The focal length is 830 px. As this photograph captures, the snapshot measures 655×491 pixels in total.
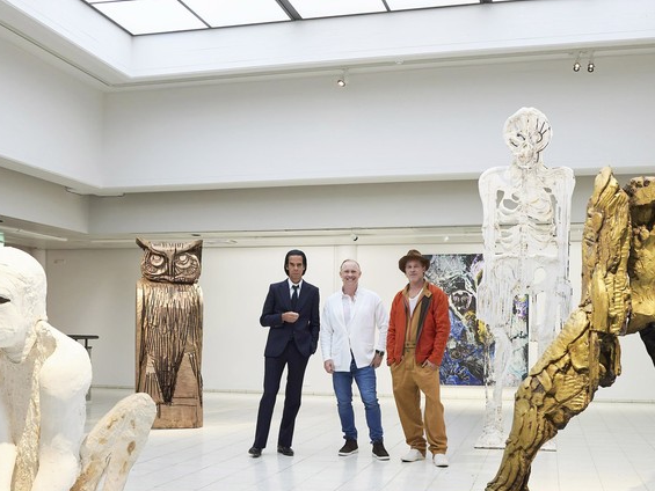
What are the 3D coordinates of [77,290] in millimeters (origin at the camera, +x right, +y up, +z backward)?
(-4652, -830, -15597)

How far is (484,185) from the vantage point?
7.91 m

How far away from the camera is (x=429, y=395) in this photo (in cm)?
670

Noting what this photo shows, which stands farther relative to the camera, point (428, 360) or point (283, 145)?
point (283, 145)

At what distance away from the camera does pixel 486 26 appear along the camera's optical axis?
960 cm

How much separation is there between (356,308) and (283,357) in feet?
2.43

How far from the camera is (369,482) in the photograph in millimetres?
6013

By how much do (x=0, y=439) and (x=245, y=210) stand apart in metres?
8.27

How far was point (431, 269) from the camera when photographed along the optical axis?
44.6 ft

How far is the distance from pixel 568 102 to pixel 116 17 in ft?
18.4

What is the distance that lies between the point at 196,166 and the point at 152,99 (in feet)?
3.75

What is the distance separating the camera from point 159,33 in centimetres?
1074

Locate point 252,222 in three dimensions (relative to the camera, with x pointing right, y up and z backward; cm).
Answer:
(-109, 33, -1206)

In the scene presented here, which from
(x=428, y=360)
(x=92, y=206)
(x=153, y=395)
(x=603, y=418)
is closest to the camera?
(x=428, y=360)

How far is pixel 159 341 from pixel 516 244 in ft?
13.0

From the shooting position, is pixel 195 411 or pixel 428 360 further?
pixel 195 411

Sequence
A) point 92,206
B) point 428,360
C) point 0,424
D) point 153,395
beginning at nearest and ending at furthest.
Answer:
point 0,424 → point 428,360 → point 153,395 → point 92,206

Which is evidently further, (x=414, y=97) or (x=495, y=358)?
(x=414, y=97)

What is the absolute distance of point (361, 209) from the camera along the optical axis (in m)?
11.6

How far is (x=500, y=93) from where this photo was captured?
10179mm

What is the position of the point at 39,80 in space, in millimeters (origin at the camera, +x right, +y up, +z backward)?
(-3486, 2004, -10204)

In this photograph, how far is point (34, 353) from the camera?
13.1 feet

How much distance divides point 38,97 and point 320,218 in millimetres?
4008
